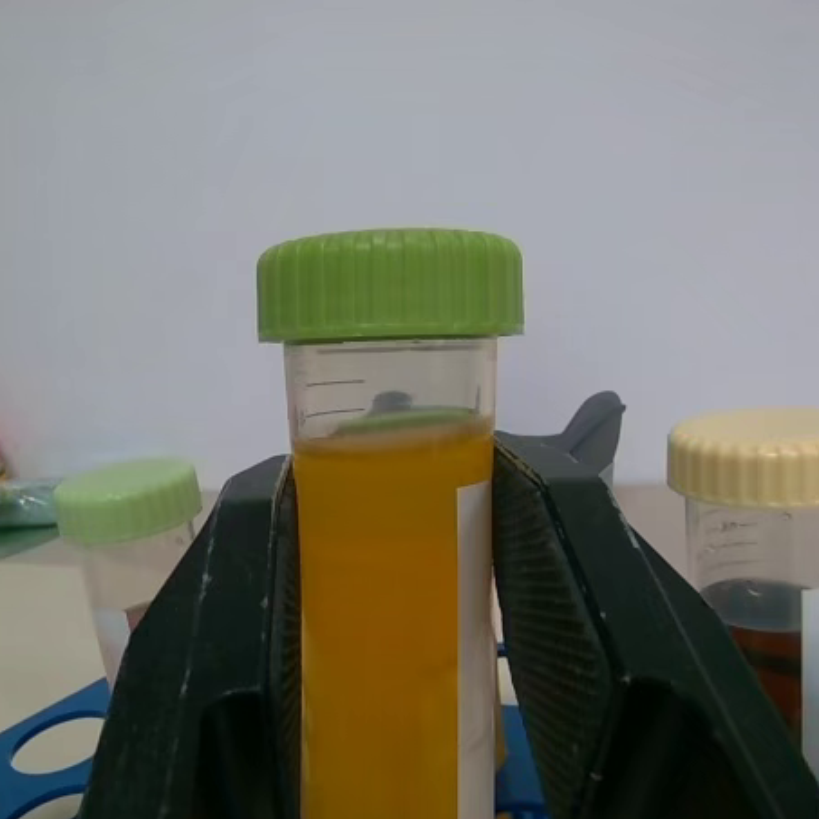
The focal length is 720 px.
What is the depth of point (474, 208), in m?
0.532
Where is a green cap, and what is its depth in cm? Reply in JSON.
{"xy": [378, 281], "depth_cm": 7.7}
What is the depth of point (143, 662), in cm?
6.1
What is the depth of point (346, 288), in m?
0.078
